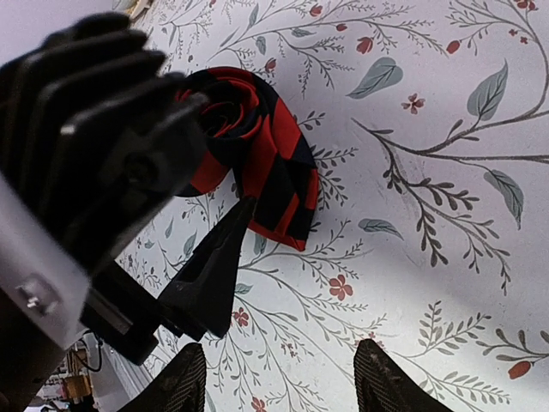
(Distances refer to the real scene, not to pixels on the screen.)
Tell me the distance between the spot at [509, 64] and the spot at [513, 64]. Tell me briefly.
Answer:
My estimate is 0.2 cm.
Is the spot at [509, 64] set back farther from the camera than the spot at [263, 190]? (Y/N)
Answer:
N
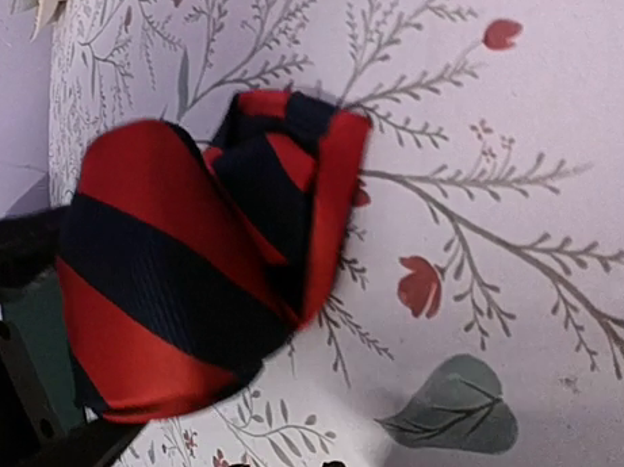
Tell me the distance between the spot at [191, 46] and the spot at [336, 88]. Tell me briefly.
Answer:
My estimate is 8.6 cm.
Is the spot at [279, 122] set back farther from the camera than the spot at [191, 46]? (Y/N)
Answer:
N
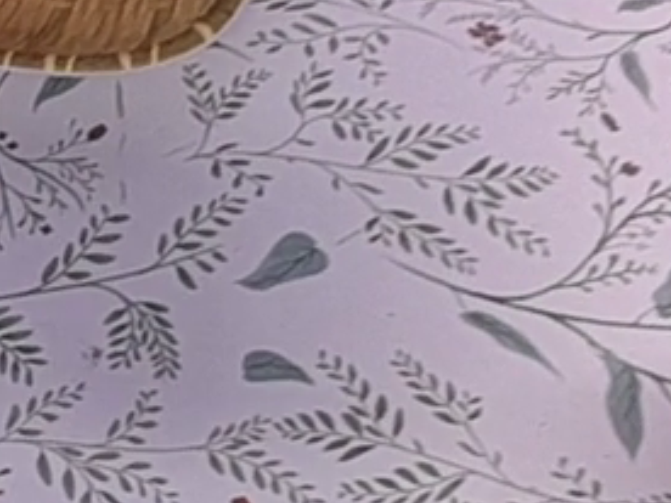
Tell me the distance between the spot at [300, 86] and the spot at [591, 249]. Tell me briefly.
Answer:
My estimate is 13.0 cm.
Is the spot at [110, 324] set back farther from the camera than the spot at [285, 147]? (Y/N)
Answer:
N
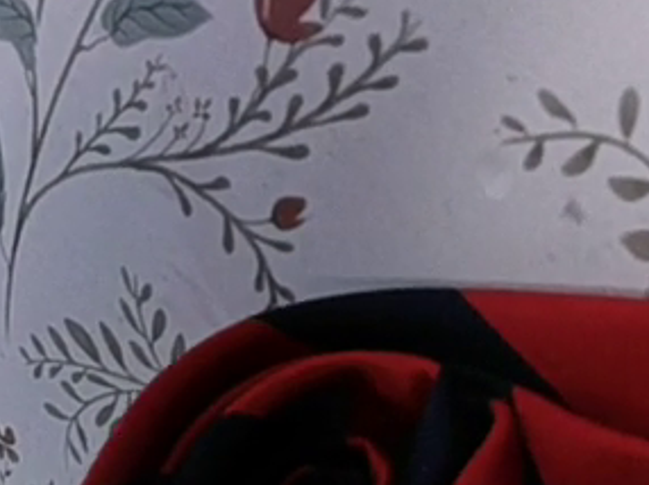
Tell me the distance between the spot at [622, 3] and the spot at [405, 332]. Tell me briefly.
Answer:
My estimate is 5.1 cm.
